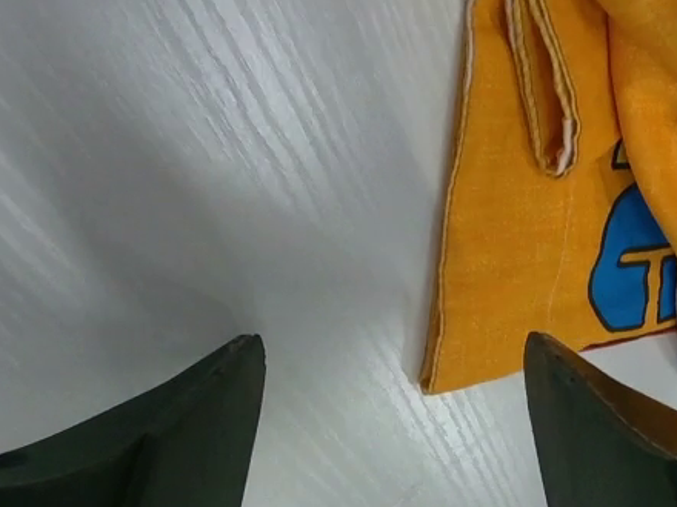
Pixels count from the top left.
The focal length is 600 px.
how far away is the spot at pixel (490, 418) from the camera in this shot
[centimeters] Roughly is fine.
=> 20 centimeters
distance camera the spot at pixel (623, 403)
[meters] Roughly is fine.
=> 0.09 meters
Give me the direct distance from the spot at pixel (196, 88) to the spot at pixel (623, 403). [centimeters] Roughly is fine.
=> 10 centimeters
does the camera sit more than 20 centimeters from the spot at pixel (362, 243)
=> no
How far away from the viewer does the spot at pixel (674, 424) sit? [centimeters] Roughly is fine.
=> 8 centimeters
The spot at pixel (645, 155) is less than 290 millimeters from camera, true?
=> yes
